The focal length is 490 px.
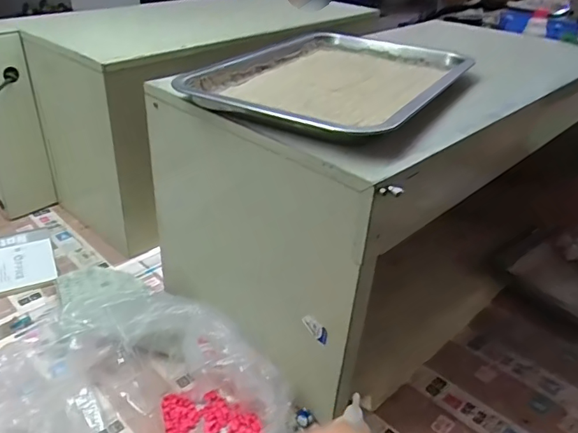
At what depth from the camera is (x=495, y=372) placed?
54.9 centimetres

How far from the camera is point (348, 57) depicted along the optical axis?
2.078 feet

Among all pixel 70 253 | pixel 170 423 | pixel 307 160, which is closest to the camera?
pixel 307 160

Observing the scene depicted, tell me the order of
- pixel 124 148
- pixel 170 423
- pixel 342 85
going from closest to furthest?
pixel 170 423 → pixel 342 85 → pixel 124 148

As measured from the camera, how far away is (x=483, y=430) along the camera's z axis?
0.490m

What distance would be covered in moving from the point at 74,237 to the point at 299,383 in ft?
1.307

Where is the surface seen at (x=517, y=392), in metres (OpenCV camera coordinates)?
(0.236, 0.183, 0.524)

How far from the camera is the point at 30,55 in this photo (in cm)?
68.3

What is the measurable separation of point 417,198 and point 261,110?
456 millimetres

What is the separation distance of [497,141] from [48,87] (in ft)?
2.237

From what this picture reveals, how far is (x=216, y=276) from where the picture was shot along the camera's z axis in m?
0.625

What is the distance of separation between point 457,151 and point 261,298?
385mm

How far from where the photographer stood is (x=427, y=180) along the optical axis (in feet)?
2.577

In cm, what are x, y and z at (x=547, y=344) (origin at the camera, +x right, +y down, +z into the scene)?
(29.5, 14.6, 58.0)

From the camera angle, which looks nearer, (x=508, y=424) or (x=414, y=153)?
(x=414, y=153)

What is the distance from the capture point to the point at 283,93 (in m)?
0.493

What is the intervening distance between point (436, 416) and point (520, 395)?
9.4 cm

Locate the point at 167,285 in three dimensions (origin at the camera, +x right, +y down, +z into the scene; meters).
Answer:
(-0.160, 0.091, 0.638)

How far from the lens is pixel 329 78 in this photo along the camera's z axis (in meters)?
0.550

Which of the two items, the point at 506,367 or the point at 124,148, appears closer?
the point at 506,367

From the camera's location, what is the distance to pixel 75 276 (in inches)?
24.68

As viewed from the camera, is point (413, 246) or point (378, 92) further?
point (413, 246)

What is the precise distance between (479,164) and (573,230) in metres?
0.159
